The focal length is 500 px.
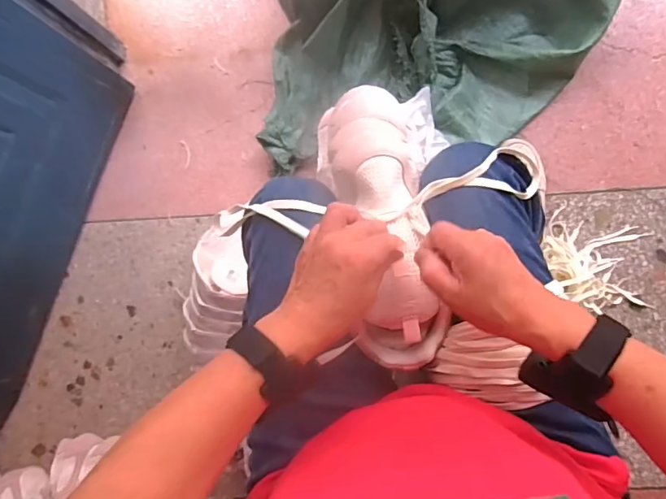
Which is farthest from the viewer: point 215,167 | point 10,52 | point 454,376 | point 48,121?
point 215,167

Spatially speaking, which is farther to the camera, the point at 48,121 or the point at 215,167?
the point at 215,167

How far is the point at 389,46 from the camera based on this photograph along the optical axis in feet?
2.976

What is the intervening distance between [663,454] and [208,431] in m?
0.297

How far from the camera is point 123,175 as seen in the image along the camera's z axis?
1.036 m

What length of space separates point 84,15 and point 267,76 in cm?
33.7

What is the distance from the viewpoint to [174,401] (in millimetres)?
350

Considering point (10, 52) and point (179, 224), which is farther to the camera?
point (179, 224)

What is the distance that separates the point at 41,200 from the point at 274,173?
0.397 m

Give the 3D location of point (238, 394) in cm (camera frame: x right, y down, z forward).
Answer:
(-6.4, 10.0, 34.8)

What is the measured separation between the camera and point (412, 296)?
1.526ft

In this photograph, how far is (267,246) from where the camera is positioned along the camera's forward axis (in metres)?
0.488

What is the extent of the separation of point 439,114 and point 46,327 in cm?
86.8

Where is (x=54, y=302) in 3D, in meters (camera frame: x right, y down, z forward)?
(-0.544, 0.105, 1.026)

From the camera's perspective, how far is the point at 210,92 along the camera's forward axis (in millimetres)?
1017

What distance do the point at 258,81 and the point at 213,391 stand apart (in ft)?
2.581

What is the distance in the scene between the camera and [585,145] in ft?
3.000

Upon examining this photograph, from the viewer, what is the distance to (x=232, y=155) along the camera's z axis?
0.994m

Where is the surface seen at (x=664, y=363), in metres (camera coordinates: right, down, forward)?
(0.225, 0.078, 0.321)

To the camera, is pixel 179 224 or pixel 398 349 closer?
pixel 398 349

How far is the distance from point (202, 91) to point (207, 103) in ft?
0.095

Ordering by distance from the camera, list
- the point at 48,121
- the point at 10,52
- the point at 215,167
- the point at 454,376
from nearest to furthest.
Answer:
the point at 454,376 < the point at 10,52 < the point at 48,121 < the point at 215,167

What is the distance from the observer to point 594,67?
0.921 meters
